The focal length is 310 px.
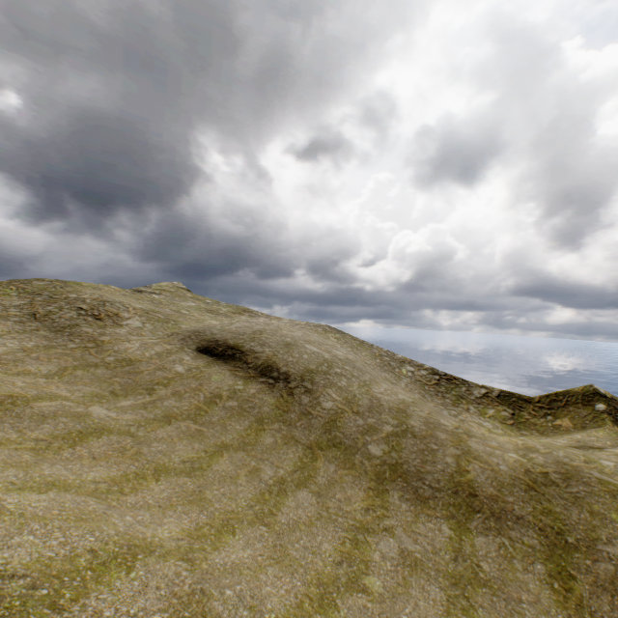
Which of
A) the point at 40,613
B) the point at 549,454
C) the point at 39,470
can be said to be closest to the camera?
the point at 40,613

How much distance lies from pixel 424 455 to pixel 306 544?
8043 mm

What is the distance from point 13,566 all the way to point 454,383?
3883 cm

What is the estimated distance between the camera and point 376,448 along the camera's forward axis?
1485cm

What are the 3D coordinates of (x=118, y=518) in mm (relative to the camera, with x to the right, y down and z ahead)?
(-4393, 4815, 7117)

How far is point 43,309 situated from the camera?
22.6 metres

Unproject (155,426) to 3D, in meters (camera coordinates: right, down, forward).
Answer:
(-6.46, 4.95, 13.05)

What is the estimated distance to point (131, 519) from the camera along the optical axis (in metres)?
7.28

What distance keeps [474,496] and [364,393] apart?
8359 mm

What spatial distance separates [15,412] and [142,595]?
9.07 meters

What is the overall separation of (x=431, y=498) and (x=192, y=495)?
9219mm

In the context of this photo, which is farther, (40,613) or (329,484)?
(329,484)

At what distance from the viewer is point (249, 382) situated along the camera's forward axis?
18922 millimetres

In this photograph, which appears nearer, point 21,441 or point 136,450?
point 21,441

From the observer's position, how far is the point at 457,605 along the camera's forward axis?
27.9ft

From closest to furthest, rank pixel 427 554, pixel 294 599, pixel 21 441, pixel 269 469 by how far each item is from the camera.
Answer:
pixel 294 599, pixel 21 441, pixel 427 554, pixel 269 469

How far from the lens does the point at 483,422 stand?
30.9 meters

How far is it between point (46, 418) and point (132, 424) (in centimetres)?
279

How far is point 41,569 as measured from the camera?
189 inches

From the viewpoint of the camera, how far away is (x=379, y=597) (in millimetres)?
7910

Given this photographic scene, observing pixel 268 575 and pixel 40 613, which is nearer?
pixel 40 613

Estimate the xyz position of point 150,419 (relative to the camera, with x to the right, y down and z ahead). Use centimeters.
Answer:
(-693, 482, 1348)

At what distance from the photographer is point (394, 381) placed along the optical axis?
3145cm
